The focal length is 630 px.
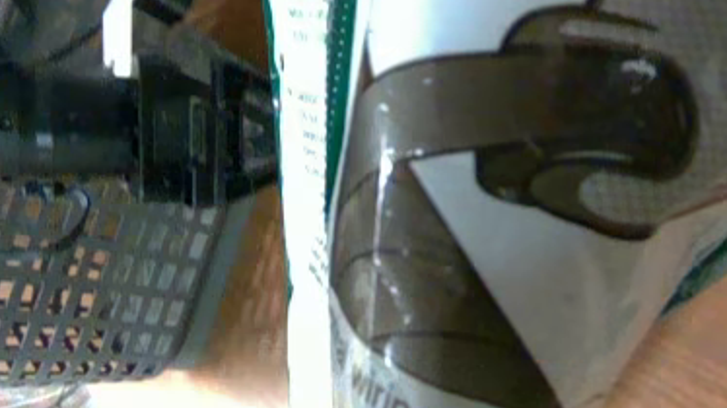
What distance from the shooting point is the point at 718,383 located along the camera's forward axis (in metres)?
0.31

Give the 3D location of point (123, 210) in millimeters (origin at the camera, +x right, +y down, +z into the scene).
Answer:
(-217, 6, 589)

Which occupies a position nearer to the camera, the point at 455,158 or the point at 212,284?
the point at 455,158

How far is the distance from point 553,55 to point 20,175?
0.29 metres

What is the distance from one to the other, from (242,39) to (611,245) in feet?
2.48

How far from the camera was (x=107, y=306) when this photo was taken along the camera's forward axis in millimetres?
603

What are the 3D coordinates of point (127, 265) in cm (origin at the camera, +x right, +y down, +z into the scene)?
(-21.9, 5.7, 60.5)

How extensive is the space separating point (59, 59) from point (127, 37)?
0.758 ft

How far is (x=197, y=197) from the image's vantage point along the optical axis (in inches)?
11.46

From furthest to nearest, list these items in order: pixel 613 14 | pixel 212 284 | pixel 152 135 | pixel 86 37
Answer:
pixel 212 284 → pixel 86 37 → pixel 152 135 → pixel 613 14

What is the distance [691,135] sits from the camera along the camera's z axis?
2.13 inches

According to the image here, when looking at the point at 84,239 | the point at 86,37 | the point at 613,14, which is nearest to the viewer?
the point at 613,14

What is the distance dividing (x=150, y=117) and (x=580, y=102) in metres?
0.26

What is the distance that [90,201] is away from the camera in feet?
1.85

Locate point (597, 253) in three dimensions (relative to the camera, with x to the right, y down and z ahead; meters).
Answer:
(0.021, 0.004, 0.055)

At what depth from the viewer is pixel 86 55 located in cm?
50.9

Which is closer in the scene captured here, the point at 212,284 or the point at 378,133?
the point at 378,133

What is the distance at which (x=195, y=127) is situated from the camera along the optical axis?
0.29 m

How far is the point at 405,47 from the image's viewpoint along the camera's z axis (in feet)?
0.18

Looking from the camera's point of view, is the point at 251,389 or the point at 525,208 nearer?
the point at 525,208

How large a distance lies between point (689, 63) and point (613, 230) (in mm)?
16

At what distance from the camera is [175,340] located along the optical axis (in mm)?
660

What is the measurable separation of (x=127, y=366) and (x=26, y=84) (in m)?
0.42
